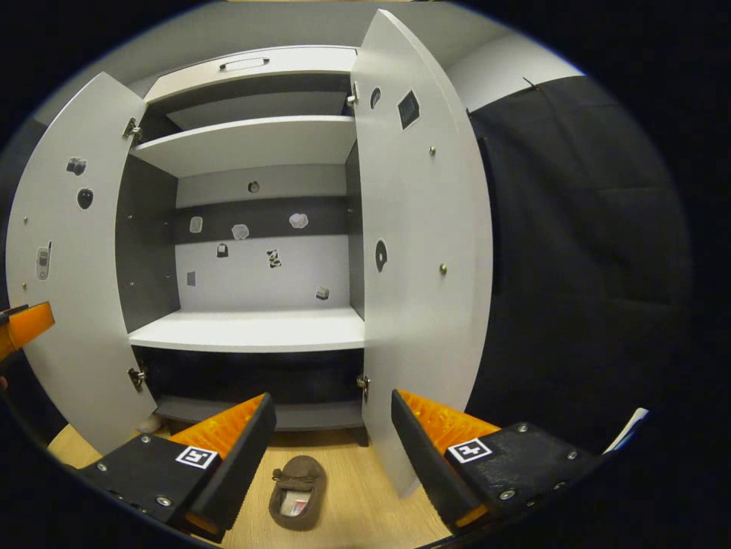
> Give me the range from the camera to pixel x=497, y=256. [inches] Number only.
35.2
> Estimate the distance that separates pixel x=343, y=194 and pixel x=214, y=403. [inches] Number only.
28.0
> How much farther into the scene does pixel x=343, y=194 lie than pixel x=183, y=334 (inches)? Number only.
11.8
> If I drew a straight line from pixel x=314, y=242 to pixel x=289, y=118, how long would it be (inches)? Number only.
15.2
